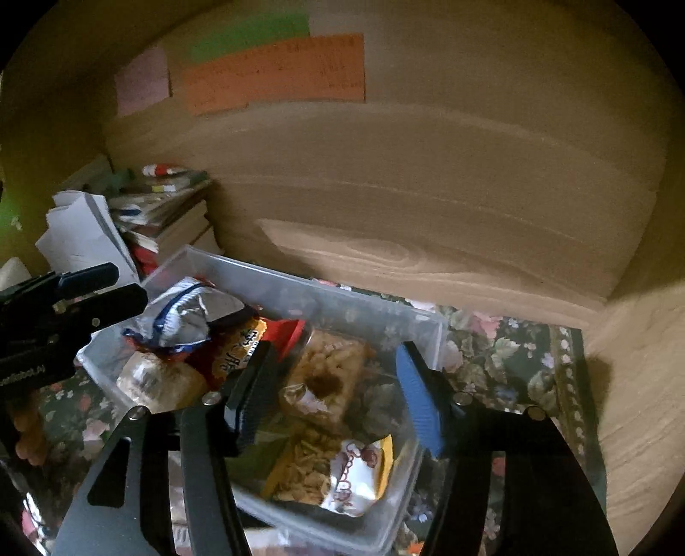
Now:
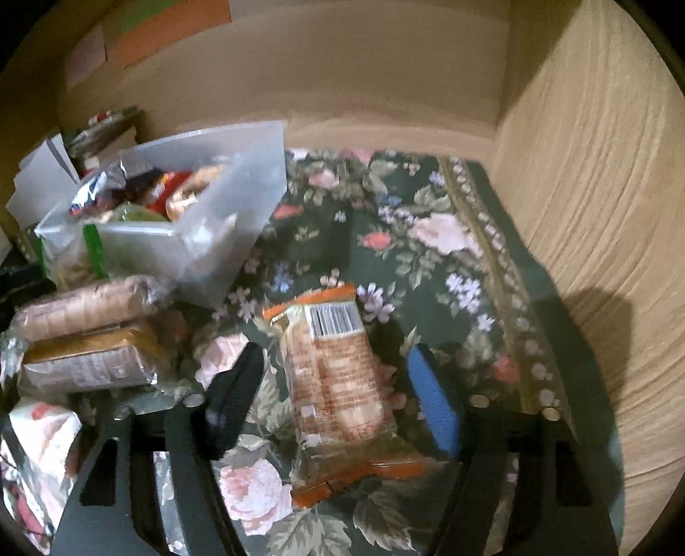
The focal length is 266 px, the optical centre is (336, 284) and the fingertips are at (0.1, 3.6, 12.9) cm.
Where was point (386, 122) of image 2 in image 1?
[516, 287]
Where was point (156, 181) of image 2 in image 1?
[247, 327]
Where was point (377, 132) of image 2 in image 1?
[502, 294]
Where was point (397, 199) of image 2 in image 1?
[513, 393]
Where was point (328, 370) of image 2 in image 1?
out of view
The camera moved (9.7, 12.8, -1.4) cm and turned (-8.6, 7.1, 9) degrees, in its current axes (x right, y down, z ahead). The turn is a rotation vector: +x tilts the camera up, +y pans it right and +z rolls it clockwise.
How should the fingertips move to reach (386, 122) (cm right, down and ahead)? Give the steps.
Match in image 1: (516, 287)
Lens distortion: too large to triangulate
Depth ~ 26.5 cm
Right of the camera ~ 5.9 cm
Down from the camera ~ -18.9 cm
Offset = (right, down, depth) - fingertips = (5.9, -18.9, 26.5) - (0.1, 3.6, 12.9) = (5.8, -22.5, 13.6) cm
Would closing now pinch that exact spot? no
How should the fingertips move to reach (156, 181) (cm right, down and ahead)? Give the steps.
Match in image 1: (247, 327)
Lens distortion: too large to triangulate
Depth ~ 22.2 cm
Right of the camera ~ -19.5 cm
Down from the camera ~ -11.1 cm
Offset = (right, down, depth) - fingertips = (-19.5, -11.1, 22.2) - (0.1, 3.6, 12.9) = (-19.6, -14.7, 9.3) cm
Would closing now pinch that exact spot? no
